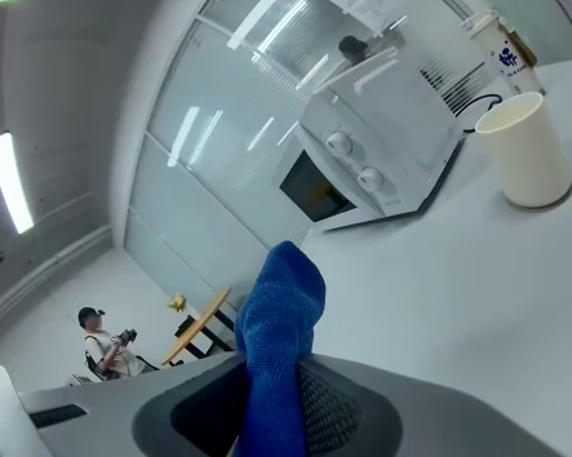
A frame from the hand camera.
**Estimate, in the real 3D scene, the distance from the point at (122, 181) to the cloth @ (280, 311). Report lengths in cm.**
Straight line: 276.6 centimeters.

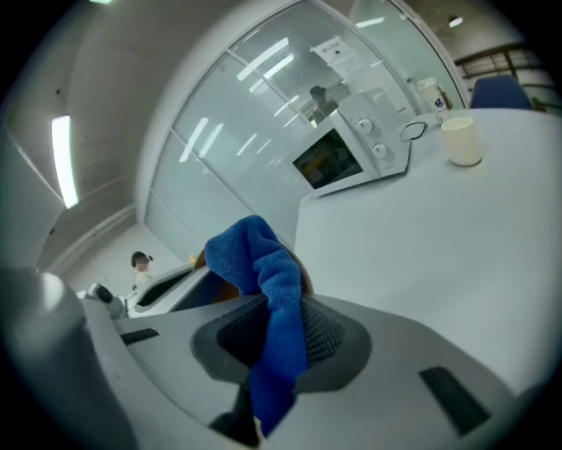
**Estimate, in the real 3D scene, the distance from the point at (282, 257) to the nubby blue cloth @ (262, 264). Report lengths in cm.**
Straight line: 1.5 centimeters.

